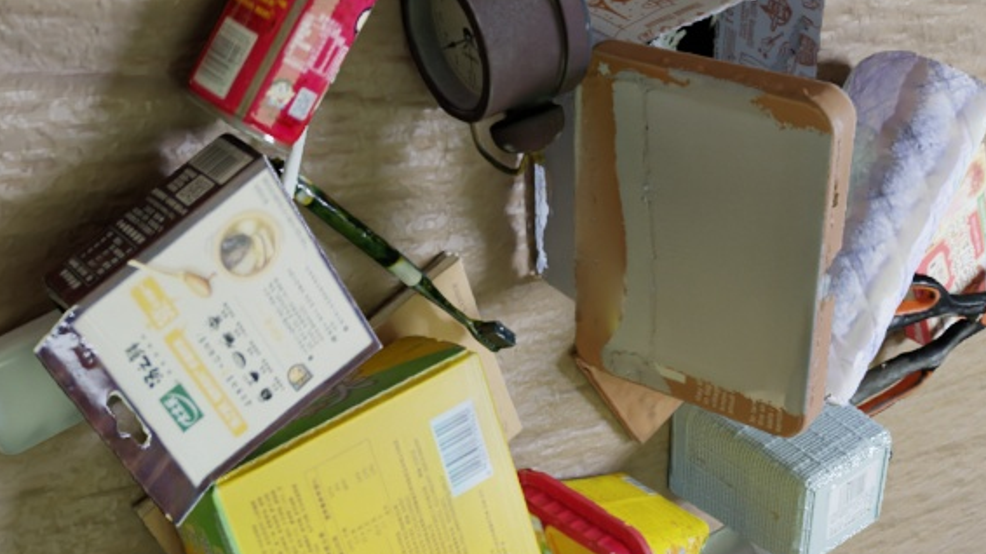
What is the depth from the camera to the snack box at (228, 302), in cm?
68.9
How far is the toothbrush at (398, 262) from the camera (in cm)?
78.6
